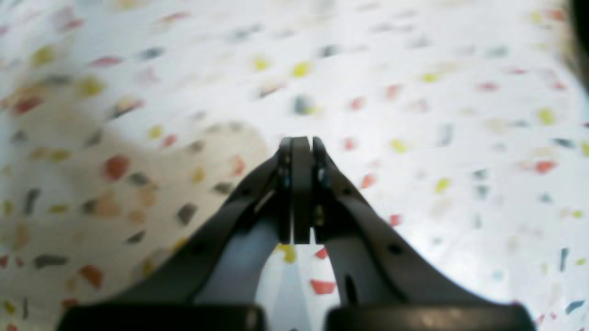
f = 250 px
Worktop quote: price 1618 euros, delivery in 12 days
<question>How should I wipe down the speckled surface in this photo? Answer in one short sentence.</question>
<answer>Wipe it gently with a soft, damp cloth.</answer>
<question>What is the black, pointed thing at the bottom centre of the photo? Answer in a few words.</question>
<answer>The gripper's fingers</answer>
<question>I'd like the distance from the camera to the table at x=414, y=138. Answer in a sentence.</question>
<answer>Relative to the camera, the table at x=414, y=138 sits at a depth of 0.150 metres.</answer>
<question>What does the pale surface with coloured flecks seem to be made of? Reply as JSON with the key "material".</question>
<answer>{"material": "terrazzo or a terrazzo-look material"}</answer>
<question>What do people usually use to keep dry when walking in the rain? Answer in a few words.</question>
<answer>An umbrella or raincoat</answer>
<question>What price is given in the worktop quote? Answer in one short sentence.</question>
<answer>The price given is 1618 euros.</answer>
